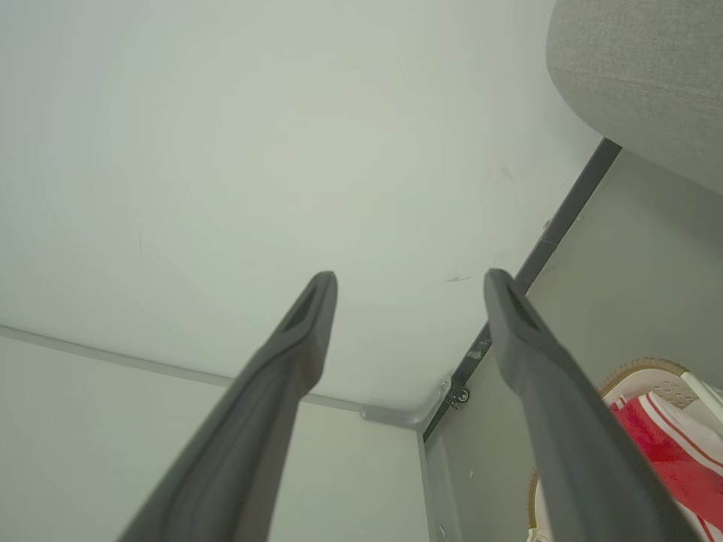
Operator: Which one is more in the foreground, pixel (571,456) or pixel (438,52)?
Robot: pixel (571,456)
Operator: Please tell me whether pixel (601,333) or pixel (146,171) is farther from the camera.
Robot: pixel (146,171)
Operator: please estimate depth for pixel (285,100)
Robot: 27.5 inches
Operator: What distance separates pixel (459,409) from the camera?
Robot: 41.6 inches
Operator: Is pixel (211,74) nearer than 50 inches to the camera or not?
Robot: yes
